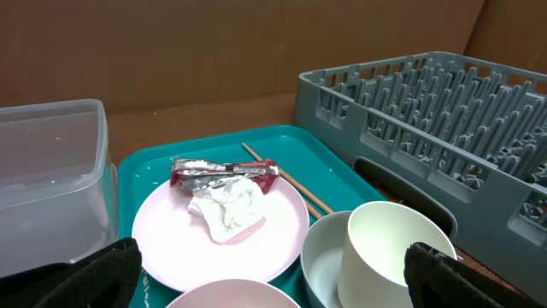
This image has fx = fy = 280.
The gap between the jaw tips and the teal tray located at x=284, y=144 is about 14.9 in.
To center on the cup located at x=388, y=226, the arm must translate right.
